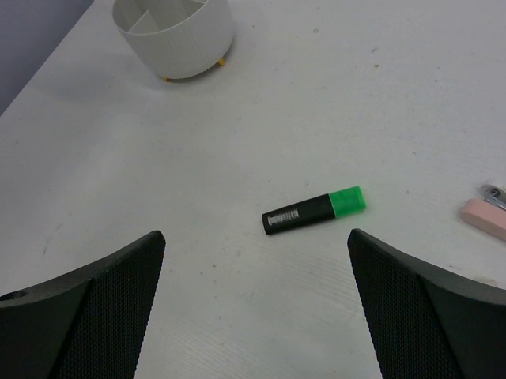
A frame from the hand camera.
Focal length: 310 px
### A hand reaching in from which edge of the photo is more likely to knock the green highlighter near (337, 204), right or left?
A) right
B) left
A)

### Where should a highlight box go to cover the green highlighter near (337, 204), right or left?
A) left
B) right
B)

